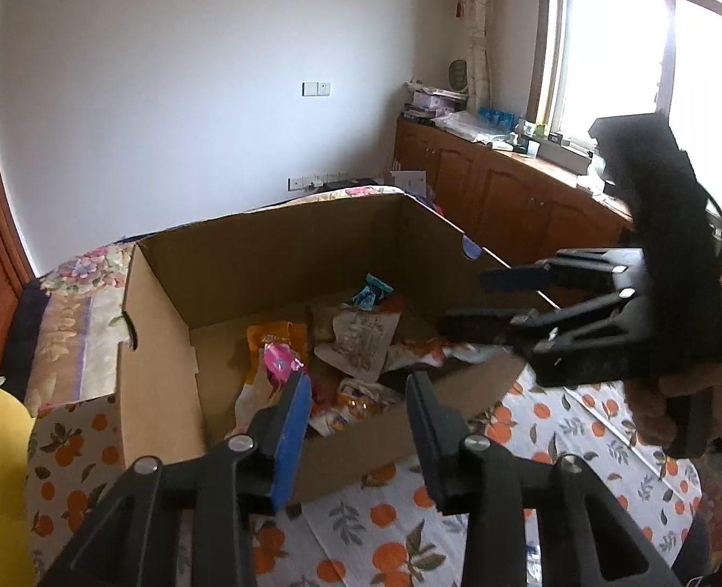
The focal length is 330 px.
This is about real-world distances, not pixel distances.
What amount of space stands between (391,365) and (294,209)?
0.591 ft

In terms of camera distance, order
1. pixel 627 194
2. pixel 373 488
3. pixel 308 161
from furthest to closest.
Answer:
pixel 308 161 → pixel 373 488 → pixel 627 194

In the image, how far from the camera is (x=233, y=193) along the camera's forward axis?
5.825 ft

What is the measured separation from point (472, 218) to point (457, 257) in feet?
5.013

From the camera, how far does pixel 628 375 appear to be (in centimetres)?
9.5

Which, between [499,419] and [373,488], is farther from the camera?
[499,419]

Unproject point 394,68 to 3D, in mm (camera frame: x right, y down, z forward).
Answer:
(221, -1469, 1742)

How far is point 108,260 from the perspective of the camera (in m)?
0.829

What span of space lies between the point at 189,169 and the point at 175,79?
536 millimetres

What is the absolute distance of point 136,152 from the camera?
1316mm

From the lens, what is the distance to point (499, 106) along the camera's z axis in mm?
1664

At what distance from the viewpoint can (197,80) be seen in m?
1.271

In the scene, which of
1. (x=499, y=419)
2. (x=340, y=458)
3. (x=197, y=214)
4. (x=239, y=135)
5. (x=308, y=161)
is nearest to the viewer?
(x=340, y=458)

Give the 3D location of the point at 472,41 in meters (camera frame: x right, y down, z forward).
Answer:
(0.677, -1.543, 1.453)

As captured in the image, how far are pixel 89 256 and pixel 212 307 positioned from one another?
36.41 inches

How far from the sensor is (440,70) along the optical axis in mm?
1871

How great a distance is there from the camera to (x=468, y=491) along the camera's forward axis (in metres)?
0.064

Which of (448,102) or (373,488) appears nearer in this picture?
(373,488)

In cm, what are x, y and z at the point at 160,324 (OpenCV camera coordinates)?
(-17.5, 2.6, 24.4)

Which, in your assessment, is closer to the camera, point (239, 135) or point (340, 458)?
point (340, 458)

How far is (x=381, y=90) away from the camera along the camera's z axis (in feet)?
5.946

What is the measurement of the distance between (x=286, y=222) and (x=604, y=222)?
128.3 cm

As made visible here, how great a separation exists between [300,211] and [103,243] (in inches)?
73.83
